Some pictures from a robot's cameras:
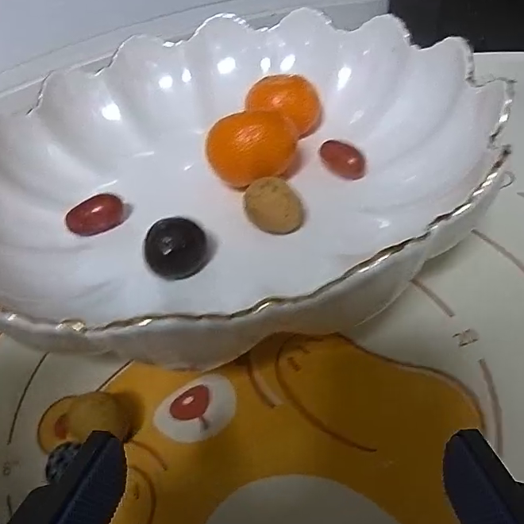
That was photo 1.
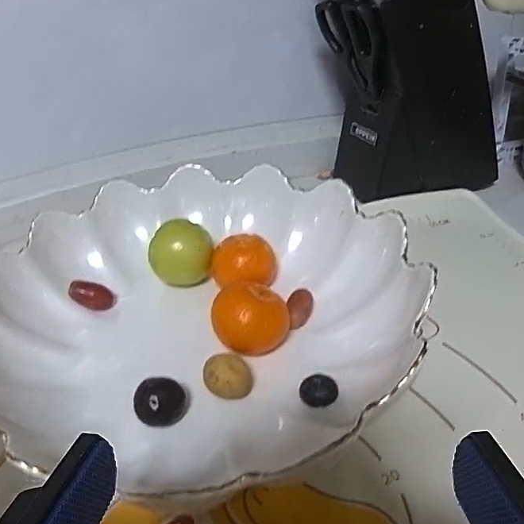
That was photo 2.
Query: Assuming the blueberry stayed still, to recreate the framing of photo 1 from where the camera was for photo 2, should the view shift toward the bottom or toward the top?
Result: Toward the bottom
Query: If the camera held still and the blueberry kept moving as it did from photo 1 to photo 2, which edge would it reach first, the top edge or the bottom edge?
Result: The bottom edge
